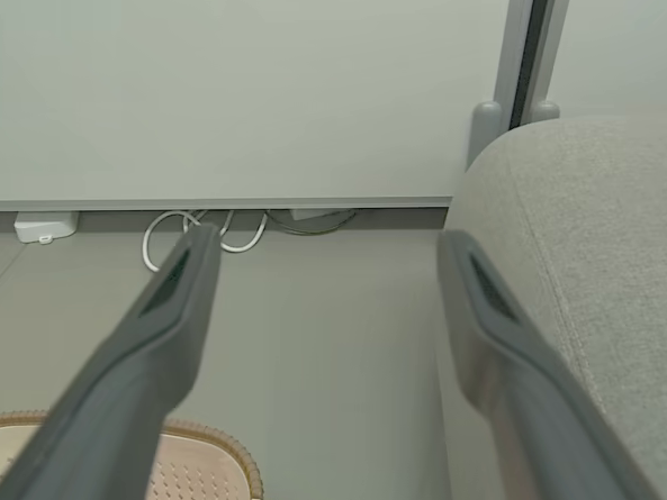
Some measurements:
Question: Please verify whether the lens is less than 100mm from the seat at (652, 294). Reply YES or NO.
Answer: NO

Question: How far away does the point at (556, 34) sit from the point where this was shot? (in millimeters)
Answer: ~696mm

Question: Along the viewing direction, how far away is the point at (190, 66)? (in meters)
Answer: ~0.730m

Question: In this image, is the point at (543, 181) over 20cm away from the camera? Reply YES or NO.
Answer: YES

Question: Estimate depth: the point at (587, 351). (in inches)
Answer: ~11.6in

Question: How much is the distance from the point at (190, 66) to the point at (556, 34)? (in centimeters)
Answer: ~48.6cm

